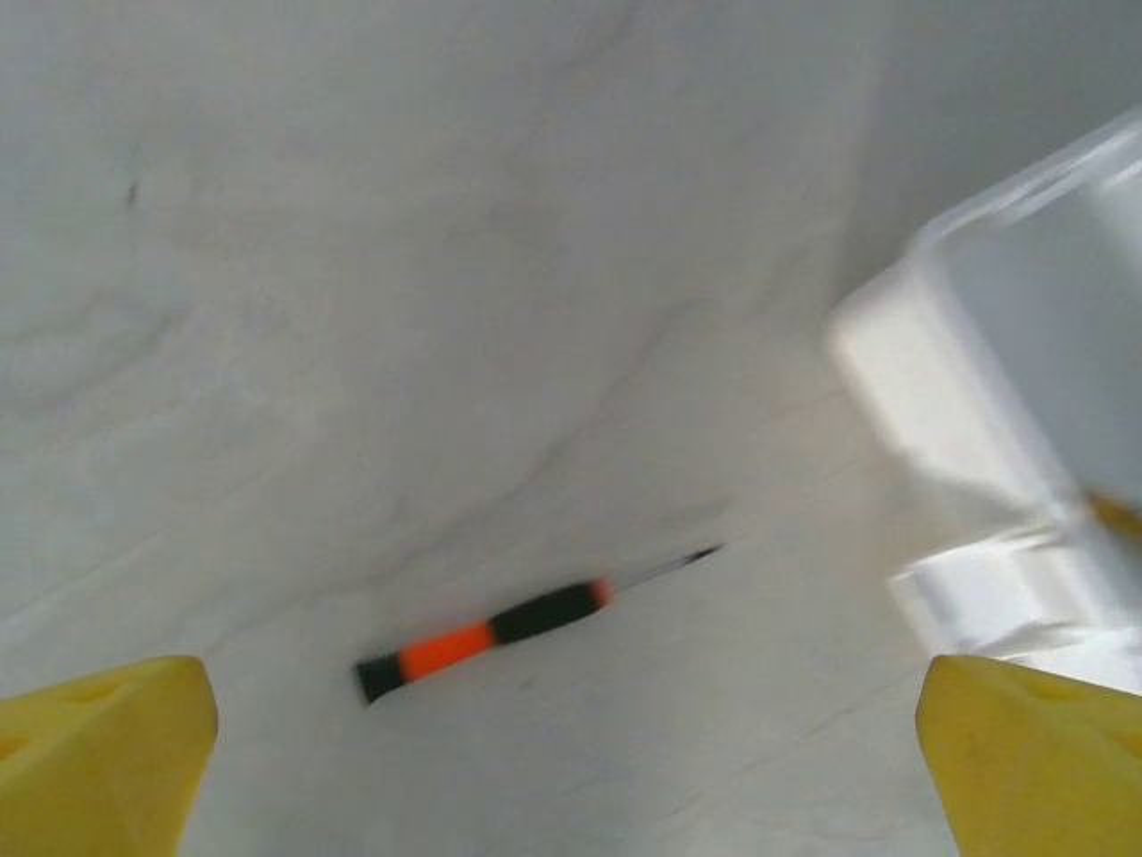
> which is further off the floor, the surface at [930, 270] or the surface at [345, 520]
the surface at [930, 270]
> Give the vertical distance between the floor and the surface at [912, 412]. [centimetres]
approx. 2.8 cm
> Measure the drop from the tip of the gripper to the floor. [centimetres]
approx. 17.5 cm
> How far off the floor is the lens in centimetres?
approx. 27.0 cm
